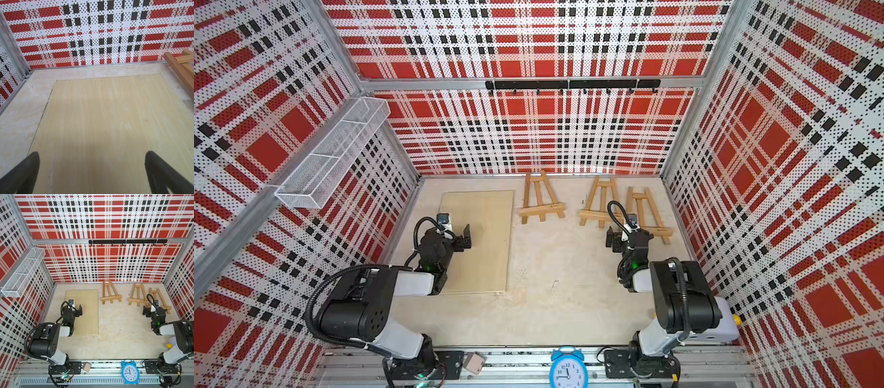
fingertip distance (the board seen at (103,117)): 13.4 cm
